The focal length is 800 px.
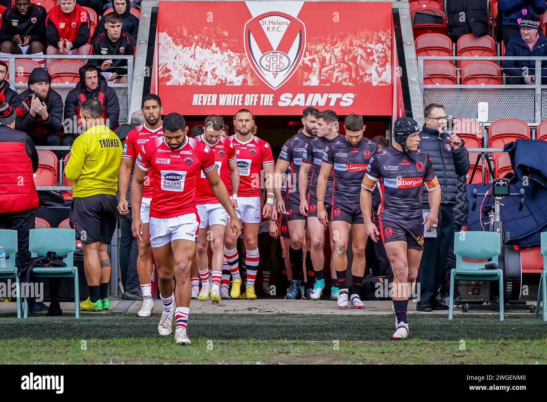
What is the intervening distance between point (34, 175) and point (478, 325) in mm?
7323

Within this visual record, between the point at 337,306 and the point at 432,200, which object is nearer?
the point at 432,200

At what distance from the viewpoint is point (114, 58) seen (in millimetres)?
13094

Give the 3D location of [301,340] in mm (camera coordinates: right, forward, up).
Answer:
(276, 7758, -1357)

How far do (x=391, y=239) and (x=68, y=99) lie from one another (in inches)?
248

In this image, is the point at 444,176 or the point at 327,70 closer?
the point at 444,176

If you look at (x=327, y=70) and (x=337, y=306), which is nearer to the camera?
(x=337, y=306)

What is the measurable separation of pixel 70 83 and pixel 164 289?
272 inches

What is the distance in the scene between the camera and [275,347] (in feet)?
23.9

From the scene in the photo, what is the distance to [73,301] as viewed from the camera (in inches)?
401

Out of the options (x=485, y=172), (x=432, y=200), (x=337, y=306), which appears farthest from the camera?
(x=485, y=172)

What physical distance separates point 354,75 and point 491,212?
4.06 meters

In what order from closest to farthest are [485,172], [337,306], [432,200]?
[432,200]
[337,306]
[485,172]

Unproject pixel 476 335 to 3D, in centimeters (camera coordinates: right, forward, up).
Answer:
(206, 812, -137)

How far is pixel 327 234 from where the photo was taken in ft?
42.6

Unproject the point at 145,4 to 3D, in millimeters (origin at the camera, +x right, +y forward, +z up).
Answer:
(-2233, 13938, 3428)

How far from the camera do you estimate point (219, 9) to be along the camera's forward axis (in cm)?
1402

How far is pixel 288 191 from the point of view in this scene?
11938 mm

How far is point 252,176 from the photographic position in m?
11.8

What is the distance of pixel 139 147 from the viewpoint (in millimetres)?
9523

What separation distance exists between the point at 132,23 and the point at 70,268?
22.0 feet

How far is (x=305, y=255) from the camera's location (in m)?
12.1
